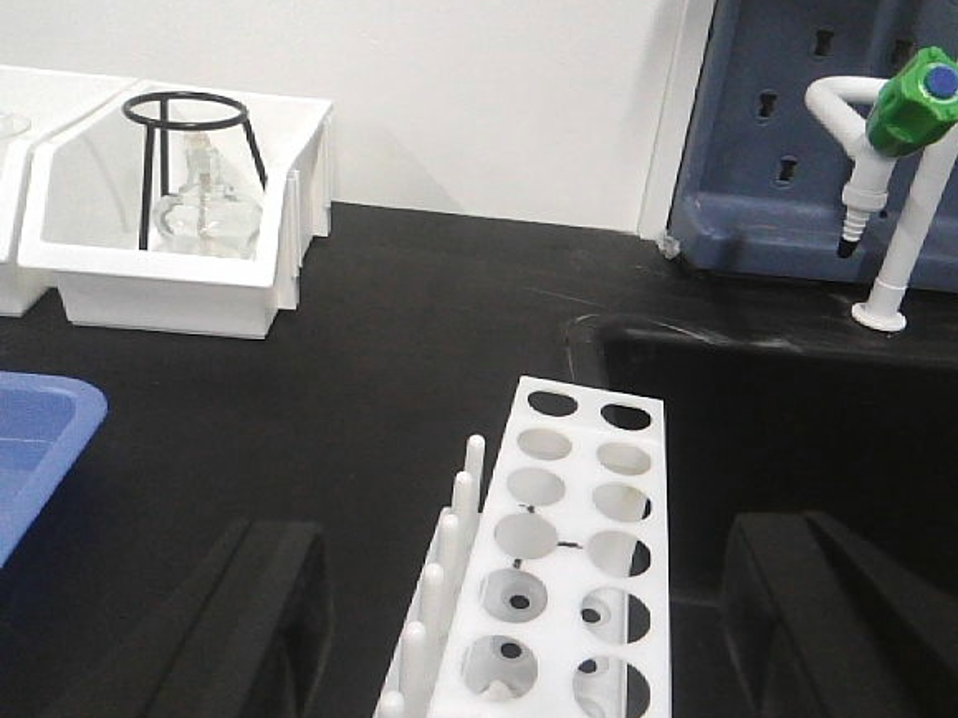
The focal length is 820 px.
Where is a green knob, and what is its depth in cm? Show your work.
Pixel: (924, 100)
Edge pixels: (893, 78), (946, 133)
Apparent span = √((946 - 893)² + (133 - 78)²) = 76 px
True span ≈ 3.9 cm
Depth = focal length × true span / apparent span = 820 × 3.9 / 76 = 42.1 cm
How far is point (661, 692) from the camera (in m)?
0.245
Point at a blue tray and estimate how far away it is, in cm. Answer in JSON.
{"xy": [50, 414], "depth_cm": 44.3}
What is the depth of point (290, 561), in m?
0.100
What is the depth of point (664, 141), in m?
0.762
